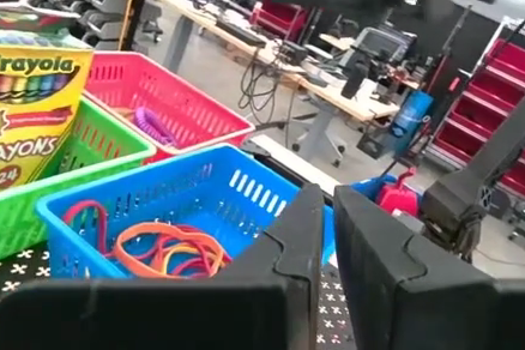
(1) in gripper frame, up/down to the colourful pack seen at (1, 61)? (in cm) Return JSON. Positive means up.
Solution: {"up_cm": 2.6}
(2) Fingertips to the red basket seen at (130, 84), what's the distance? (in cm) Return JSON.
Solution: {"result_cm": 32.9}
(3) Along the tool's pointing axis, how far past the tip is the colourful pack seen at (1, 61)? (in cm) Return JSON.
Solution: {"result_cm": 9.2}
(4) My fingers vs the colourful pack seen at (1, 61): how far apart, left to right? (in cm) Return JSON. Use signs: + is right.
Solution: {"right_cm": -15.3}
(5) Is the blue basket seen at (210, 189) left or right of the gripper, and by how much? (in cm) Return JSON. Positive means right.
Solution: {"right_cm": -7.4}
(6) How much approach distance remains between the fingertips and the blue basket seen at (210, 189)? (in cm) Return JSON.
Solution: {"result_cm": 16.4}
